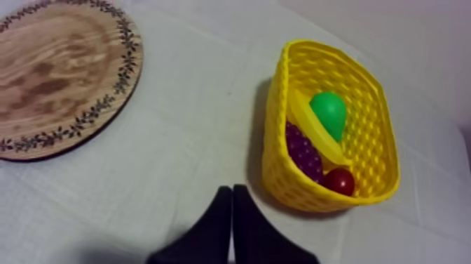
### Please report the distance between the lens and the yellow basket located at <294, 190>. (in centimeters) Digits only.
27.3

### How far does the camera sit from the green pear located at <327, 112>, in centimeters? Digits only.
36.6

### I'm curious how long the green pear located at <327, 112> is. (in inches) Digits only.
2.6

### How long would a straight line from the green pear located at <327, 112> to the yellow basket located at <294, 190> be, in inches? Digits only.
5.6

